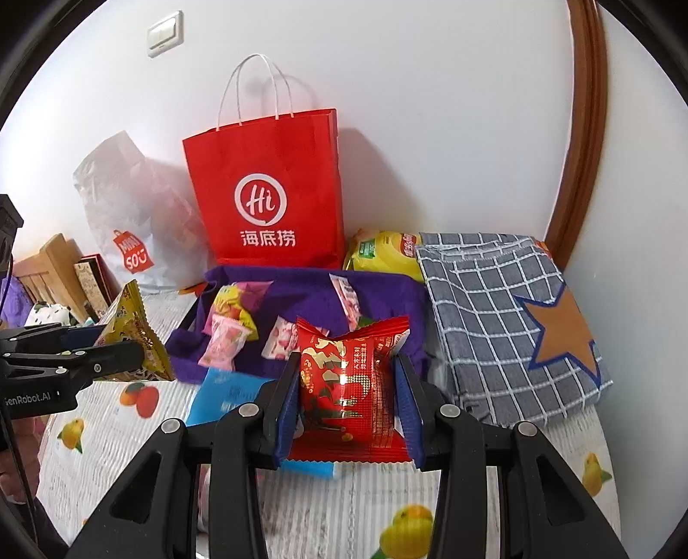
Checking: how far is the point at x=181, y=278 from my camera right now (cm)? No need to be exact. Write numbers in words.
Forty-three centimetres
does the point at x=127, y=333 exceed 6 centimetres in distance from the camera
Yes
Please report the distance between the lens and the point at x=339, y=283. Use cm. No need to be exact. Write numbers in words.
Thirty-nine centimetres
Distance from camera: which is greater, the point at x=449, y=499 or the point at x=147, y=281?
The point at x=147, y=281
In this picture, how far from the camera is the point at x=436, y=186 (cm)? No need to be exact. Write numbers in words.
Forty-four centimetres
